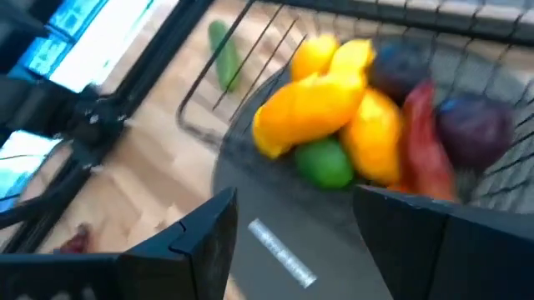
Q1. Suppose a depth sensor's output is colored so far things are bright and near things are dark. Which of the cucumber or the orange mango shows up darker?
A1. the orange mango

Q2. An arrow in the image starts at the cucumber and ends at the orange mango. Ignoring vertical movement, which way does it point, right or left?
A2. right

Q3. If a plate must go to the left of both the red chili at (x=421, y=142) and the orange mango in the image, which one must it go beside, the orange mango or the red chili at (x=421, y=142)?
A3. the orange mango

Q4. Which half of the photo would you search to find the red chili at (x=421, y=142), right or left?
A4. right

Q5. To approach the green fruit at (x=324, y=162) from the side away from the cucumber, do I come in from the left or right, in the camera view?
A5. right

